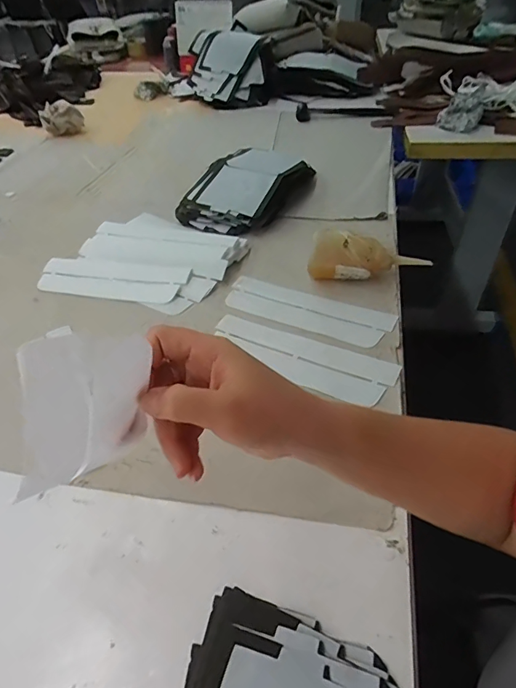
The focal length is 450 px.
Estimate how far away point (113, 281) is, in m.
0.65
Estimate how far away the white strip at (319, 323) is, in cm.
59.2
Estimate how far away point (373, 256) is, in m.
0.59
